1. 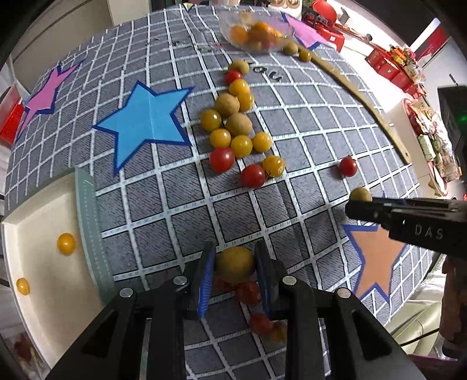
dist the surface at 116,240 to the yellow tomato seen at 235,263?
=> About 4.6 inches
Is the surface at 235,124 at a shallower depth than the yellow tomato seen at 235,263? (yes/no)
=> No
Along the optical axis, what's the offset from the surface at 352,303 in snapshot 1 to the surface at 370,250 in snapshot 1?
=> About 4.6 inches
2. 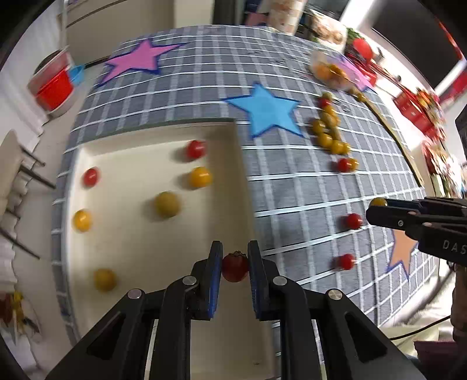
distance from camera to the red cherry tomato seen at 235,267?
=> About 4.4 inches
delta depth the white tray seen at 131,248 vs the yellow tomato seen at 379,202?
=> About 1.3 inches
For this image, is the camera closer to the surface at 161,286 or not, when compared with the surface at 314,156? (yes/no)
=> Yes
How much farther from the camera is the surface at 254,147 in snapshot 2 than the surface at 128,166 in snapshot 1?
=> 2.7 inches
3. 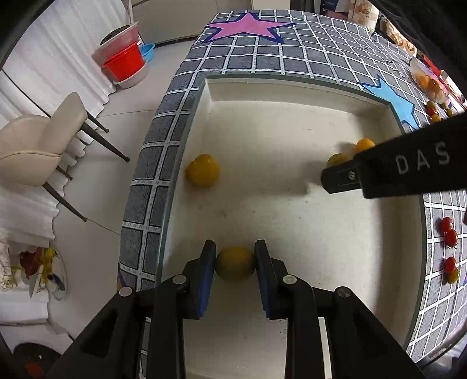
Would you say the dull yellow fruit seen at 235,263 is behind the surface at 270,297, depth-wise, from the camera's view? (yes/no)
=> Yes
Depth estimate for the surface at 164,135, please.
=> About 6.9 inches
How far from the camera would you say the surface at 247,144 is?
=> About 6.2 inches
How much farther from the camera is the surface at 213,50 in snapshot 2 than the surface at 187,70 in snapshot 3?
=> 3.6 inches
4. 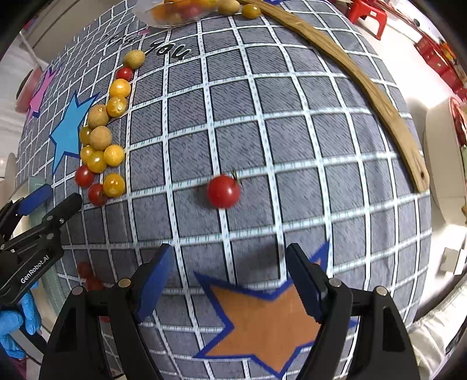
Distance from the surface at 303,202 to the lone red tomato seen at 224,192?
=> About 2.4 inches
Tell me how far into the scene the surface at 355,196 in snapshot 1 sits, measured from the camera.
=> About 5.8 inches
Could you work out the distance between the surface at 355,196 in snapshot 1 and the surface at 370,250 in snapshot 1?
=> About 3.5 inches
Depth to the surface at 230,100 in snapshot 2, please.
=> About 9.8 inches
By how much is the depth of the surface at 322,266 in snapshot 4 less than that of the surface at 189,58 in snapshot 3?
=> 3.8 inches
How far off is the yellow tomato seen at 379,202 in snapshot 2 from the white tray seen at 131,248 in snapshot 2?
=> About 10.1 inches
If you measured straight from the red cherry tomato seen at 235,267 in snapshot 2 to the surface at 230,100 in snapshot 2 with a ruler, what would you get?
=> About 9.5 inches
